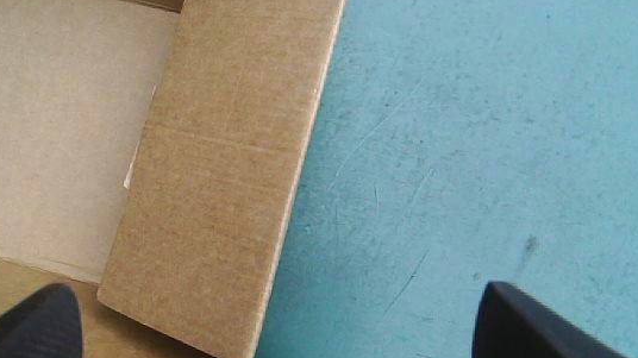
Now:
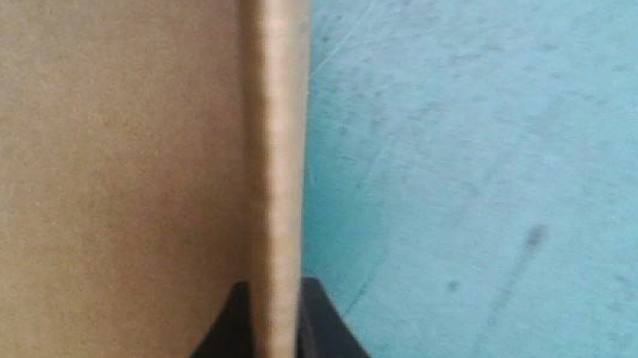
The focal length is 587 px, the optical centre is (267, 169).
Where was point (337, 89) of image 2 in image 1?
[394, 137]
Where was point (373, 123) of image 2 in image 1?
[418, 160]
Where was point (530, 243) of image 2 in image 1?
[527, 248]
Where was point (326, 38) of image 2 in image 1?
[387, 104]
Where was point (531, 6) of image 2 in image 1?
[517, 95]
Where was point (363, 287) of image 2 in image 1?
[411, 274]
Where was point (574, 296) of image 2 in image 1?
[560, 288]
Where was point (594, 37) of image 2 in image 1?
[558, 116]
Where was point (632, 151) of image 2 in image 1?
[590, 189]
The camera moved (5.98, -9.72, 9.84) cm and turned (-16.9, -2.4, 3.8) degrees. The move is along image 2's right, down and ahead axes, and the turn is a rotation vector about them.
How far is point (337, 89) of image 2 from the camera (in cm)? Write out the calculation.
In image 1: (394, 137)
Lens distortion: small
Without the rotation = (394, 137) rotated by (16.9, 2.4, -3.8) degrees = (421, -56)
Shift in y = -56 - 89 = -145 px
Pixels from centre = -56 - 169 = -225 px
Depth = (focal length * move down - pixels from centre * move ahead) / shift = (587 * (-9.72) - (-225) * 9.84) / (-145) = (-5705.64 - (-2214)) / (-145) = -3491.64 / (-145) = 24.1 cm
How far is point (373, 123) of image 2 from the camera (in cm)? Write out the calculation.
In image 1: (418, 160)
Lens distortion: small
Without the rotation = (418, 160) rotated by (16.9, 2.4, -3.8) degrees = (446, -32)
Shift in y = -32 - 123 = -155 px
Pixels from centre = -32 - 169 = -201 px
Depth = (focal length * move down - pixels from centre * move ahead) / shift = (587 * (-9.72) - (-201) * 9.84) / (-155) = (-5705.64 - (-1977.84)) / (-155) = -3727.8 / (-155) = 24.1 cm
